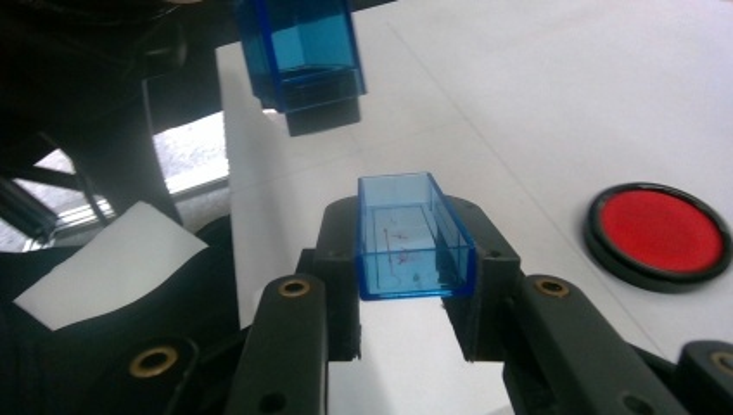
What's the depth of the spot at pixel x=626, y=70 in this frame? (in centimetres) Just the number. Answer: 31.4
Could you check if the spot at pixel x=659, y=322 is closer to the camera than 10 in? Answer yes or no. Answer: yes
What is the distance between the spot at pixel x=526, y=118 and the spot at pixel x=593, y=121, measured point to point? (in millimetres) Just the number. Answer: 48
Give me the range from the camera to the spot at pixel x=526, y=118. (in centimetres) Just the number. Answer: 29.4
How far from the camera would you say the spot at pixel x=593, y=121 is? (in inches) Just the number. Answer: 11.1
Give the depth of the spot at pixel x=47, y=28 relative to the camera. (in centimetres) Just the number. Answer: 23.8
